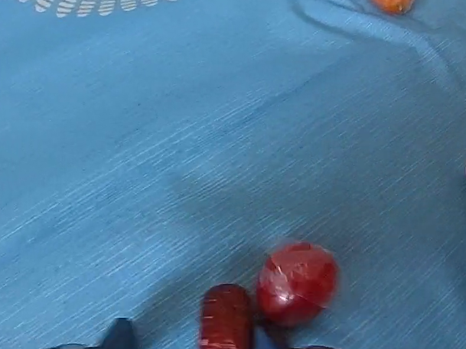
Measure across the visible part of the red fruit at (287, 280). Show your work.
Actual size: about 2.8 cm
Edges: (263, 268), (330, 301)
Apparent size = sqrt((330 - 263)^2 + (301 - 268)^2) = 75 px
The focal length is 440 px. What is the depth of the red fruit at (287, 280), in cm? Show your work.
Depth = focal length * actual size / apparent size = 440 * 2.8 / 75 = 16.4 cm
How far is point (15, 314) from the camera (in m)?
0.17
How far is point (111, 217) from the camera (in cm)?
19.5
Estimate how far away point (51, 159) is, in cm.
21.3
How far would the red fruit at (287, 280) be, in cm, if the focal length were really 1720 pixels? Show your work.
Depth = focal length * actual size / apparent size = 1720 * 2.8 / 75 = 64.2 cm
